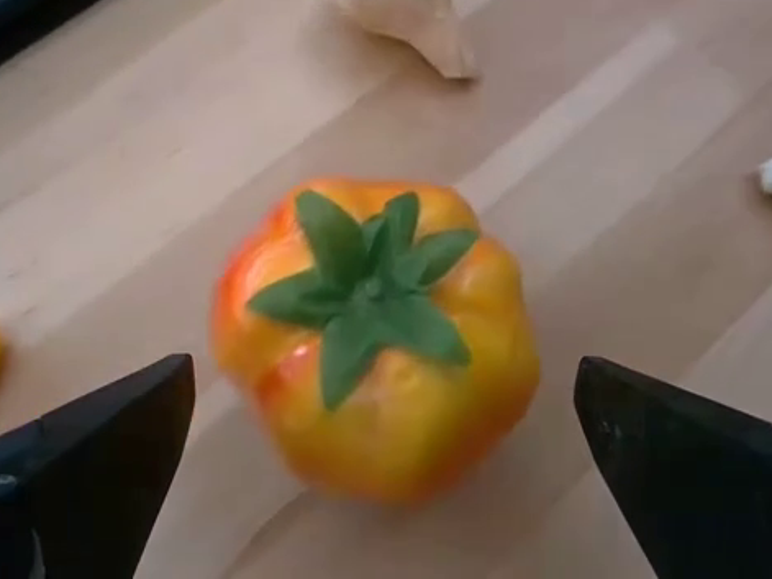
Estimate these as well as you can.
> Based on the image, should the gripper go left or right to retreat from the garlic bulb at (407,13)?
left
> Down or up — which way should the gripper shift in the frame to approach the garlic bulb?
up
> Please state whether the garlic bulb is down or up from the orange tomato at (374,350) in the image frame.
up
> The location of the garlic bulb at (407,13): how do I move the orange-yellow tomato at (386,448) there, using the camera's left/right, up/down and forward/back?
0.013 meters to the right, 0.121 meters up, 0.066 meters forward
